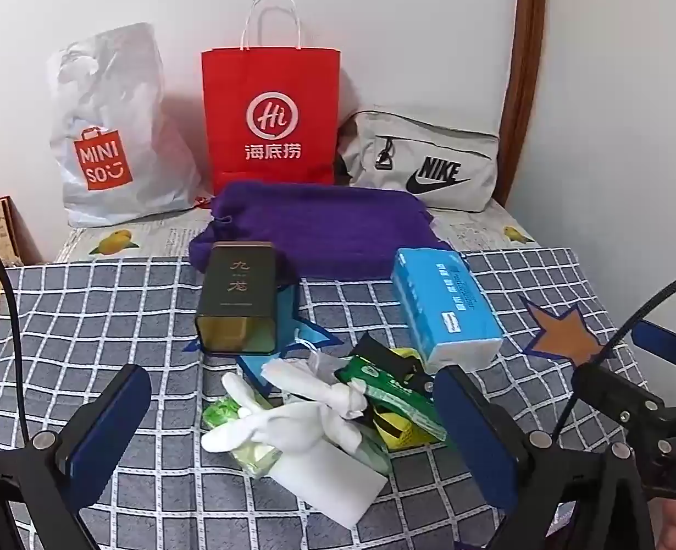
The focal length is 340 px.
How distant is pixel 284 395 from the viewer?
0.30m

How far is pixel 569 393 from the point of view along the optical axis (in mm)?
331

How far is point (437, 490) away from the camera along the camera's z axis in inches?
9.78

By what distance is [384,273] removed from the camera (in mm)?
452

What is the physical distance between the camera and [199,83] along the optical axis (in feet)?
1.76

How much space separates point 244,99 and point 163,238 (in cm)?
26.1

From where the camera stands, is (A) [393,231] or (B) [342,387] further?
(A) [393,231]

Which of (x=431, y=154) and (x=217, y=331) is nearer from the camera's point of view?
(x=217, y=331)

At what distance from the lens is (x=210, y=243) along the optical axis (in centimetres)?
38.9

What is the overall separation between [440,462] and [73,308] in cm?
46.0

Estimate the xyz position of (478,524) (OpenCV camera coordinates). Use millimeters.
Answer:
(132, 216, 218)

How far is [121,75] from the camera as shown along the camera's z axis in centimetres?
33.3

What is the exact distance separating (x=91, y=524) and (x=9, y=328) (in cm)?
29.8

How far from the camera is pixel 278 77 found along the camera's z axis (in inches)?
18.46

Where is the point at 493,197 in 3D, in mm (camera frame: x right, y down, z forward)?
(442, -213, 860)

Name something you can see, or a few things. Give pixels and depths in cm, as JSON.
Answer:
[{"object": "grey Nike pouch", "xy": [425, 161], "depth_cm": 59.6}, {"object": "knotted white cloth", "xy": [299, 412], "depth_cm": 23.4}, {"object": "blue tissue pack", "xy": [447, 310], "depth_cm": 34.4}, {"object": "checked tablecloth", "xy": [106, 329], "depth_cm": 32.6}, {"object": "Miniso bag", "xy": [112, 137], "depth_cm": 37.2}, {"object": "dark tin", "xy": [238, 296], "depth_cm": 31.9}]

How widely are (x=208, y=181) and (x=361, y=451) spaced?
544 mm

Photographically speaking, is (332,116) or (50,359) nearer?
(50,359)
